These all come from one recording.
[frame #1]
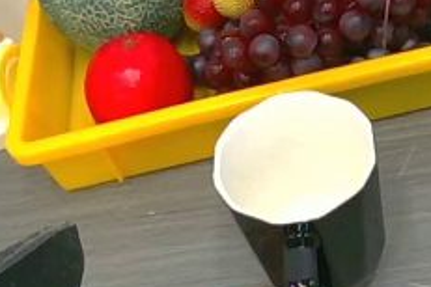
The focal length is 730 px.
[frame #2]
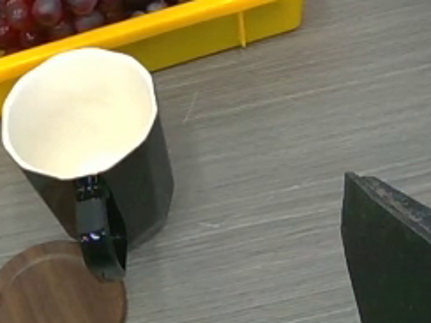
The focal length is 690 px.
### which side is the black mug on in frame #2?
left

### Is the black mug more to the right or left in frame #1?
right

